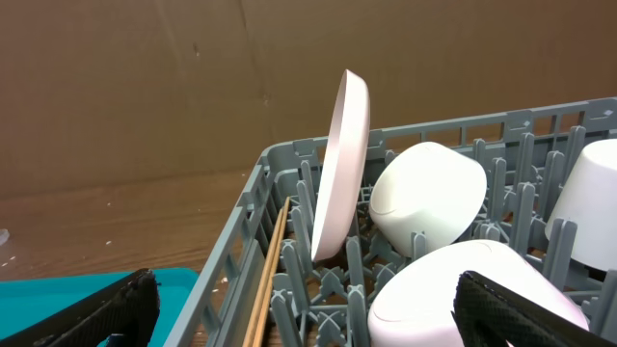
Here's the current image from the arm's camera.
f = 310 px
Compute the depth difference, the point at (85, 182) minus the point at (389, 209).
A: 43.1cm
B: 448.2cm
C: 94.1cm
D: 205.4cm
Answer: A
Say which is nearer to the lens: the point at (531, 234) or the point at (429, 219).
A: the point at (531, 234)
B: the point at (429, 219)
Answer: B
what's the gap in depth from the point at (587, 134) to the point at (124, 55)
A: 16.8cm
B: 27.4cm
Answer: A
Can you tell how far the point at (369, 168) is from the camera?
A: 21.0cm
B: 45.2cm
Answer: B
